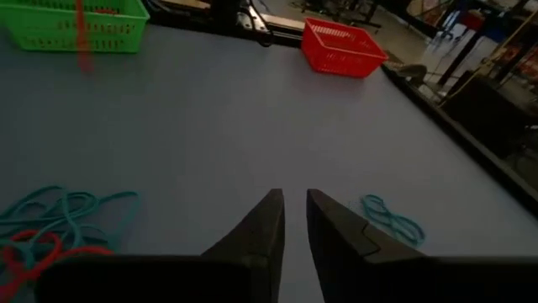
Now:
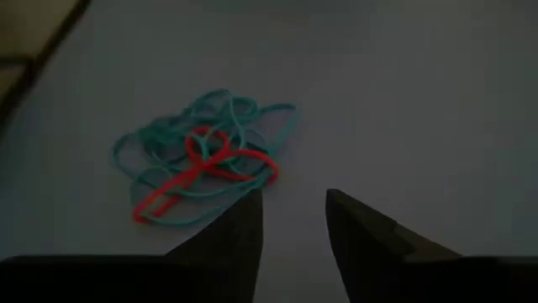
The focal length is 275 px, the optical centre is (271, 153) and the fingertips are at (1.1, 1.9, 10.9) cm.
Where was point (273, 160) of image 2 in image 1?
[112, 251]
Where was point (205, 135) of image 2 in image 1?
[30, 240]
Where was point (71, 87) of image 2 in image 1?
out of view
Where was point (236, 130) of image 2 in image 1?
[70, 227]
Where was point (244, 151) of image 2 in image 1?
[79, 248]
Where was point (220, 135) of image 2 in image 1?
[50, 236]
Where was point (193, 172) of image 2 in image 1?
[14, 284]
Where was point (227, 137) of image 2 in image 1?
[58, 237]
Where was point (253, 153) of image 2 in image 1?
[89, 249]
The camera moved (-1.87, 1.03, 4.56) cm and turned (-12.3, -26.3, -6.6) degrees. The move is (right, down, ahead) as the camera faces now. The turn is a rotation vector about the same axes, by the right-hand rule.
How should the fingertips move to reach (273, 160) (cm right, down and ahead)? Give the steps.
In image 1: (112, 251)
Lens distortion: small, but the parallax is too slight for a reliable depth
Depth ~ 18.6 cm
Right of the camera = (x - centre x) * depth / focal length = (273 - 271) * 18.6 / 275 = 0.1 cm
Down from the camera = (y - centre y) * depth / focal length = (160 - 153) * 18.6 / 275 = 0.5 cm
From the fingertips = (right, down, depth) - fingertips = (0.1, 0.5, 18.6) - (1.1, 1.9, 10.9) = (-1.0, -1.4, 7.7) cm
Is that point where the fingertips would close? no
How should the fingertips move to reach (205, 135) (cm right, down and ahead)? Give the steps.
In image 1: (30, 240)
Lens distortion: small
Corrected for the turn = (30, 240) rotated by (12.3, 26.3, 6.6) degrees = (198, 151)
Shift in y = 151 - 135 = 16 px
Pixels from centre = 151 - 153 = -2 px
Depth = (focal length * move down - pixels from centre * move ahead) / shift = (275 * 1.03 - (-2) * 4.56) / 16 = (283.25 - (-9.12)) / 16 = 292.37 / 16 = 18.3 cm
Right of the camera = (x - centre x) * depth / focal length = (205 - 271) * 18.3 / 275 = -4.4 cm
Down from the camera = (y - centre y) * depth / focal length = (135 - 153) * 18.3 / 275 = -1.2 cm
From the fingertips = (right, down, depth) - fingertips = (-4.4, -1.2, 18.3) - (1.1, 1.9, 10.9) = (-5.5, -3.1, 7.4) cm
Is that point where the fingertips would close? no
